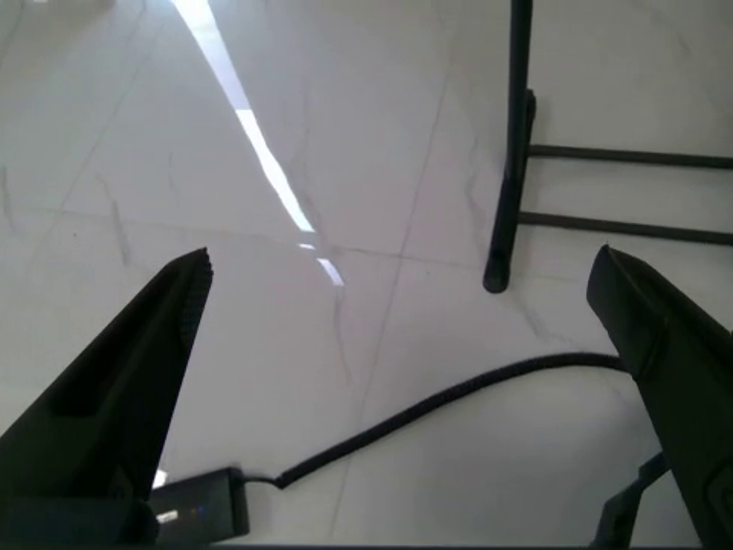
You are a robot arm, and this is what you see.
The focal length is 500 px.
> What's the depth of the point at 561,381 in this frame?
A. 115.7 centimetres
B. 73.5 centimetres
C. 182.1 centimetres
B.
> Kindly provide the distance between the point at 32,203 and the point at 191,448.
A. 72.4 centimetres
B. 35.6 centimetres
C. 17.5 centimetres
A.
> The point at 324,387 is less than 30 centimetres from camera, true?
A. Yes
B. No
B.
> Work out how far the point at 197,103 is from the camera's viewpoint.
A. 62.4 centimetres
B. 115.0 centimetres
B.
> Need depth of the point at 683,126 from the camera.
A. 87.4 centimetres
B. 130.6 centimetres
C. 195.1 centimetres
A.
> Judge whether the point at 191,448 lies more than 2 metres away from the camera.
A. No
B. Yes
A.
